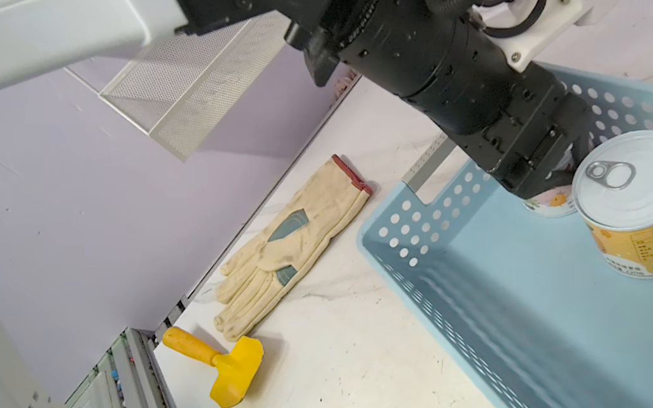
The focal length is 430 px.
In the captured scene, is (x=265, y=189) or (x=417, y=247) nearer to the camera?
(x=417, y=247)

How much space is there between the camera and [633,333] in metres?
0.245

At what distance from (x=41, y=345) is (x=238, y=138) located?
0.401 meters

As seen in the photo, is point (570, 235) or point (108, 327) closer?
point (570, 235)

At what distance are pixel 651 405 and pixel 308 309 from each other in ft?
1.142

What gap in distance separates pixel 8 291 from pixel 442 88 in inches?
27.12

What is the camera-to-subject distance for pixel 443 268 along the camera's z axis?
388 mm

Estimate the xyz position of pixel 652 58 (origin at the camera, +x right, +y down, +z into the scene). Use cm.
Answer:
(30.6, -13.0, 35.5)

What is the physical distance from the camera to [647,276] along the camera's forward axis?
0.254 metres

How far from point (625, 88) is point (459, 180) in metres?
0.153

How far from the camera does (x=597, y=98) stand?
0.960 ft

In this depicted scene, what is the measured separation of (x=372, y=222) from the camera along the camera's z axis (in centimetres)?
36.1

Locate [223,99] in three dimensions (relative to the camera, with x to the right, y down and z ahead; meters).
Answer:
(-0.124, -0.124, 0.610)

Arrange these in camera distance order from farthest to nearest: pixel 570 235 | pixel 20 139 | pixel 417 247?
pixel 20 139, pixel 417 247, pixel 570 235

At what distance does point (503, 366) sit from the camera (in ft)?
0.971

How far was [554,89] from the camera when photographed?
0.763ft

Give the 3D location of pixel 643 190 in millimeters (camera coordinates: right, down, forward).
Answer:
(198, -9, 233)

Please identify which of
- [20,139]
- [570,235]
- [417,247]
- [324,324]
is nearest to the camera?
[570,235]

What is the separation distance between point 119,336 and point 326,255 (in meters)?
0.425

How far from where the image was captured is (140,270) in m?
0.754

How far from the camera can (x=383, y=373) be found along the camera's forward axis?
374 mm

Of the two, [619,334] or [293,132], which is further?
[293,132]

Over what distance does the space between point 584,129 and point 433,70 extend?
0.351 ft
